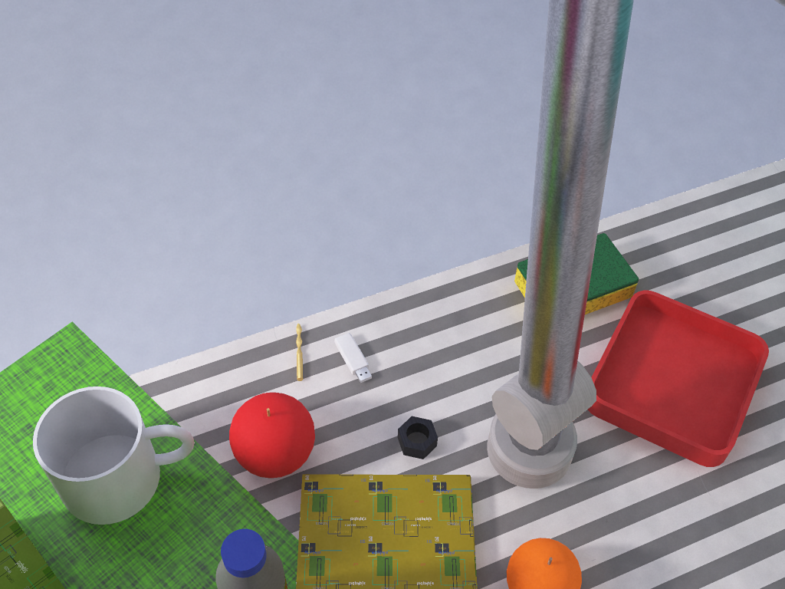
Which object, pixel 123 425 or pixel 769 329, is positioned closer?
pixel 123 425

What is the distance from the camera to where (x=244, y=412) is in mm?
829

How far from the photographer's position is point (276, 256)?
86.97 inches

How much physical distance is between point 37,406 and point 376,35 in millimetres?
1985

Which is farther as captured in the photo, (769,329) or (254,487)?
(769,329)

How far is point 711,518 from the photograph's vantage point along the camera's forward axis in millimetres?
846

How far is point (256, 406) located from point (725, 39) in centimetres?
229.4

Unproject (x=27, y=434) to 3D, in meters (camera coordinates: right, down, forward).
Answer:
(-0.334, 0.128, 0.883)

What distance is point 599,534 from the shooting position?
835 millimetres

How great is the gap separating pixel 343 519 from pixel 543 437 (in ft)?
0.62

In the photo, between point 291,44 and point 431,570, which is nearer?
point 431,570

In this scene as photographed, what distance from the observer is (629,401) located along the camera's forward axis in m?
0.91

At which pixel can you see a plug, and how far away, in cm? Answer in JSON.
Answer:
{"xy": [353, 357], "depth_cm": 92.9}

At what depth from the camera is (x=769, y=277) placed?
1008 millimetres

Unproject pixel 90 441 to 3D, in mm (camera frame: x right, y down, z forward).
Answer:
(-273, 133, 875)

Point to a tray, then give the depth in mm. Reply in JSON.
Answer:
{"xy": [678, 377], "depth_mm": 929}

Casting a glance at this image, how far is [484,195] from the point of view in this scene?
7.652 feet

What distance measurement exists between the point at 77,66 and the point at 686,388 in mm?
2126

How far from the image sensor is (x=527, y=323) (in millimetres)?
719
